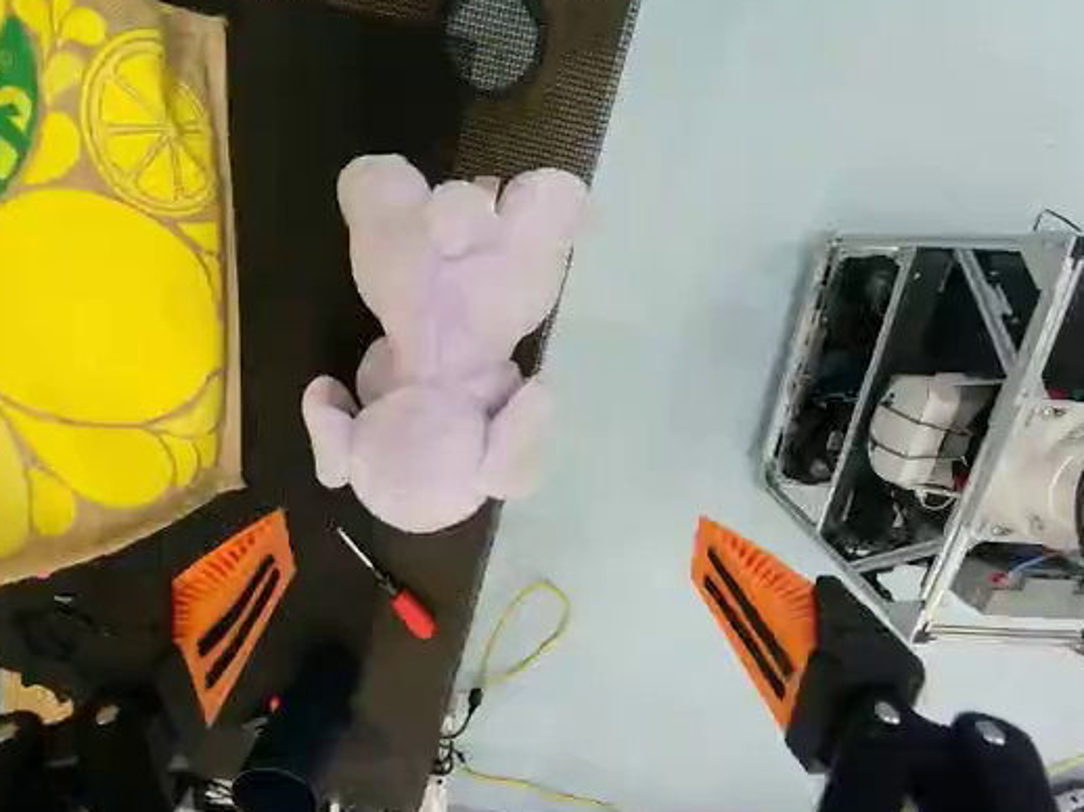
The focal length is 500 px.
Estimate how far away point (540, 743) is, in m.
1.530
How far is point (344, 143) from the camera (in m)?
0.420
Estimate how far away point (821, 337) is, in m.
0.983
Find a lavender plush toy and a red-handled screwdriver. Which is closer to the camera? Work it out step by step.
Lavender plush toy: at (457, 266), depth ≈ 31.9 cm
Red-handled screwdriver: at (404, 603), depth ≈ 57.4 cm
Depths: 31.9 < 57.4
Answer: lavender plush toy
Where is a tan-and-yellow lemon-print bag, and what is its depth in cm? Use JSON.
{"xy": [19, 268], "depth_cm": 31.8}
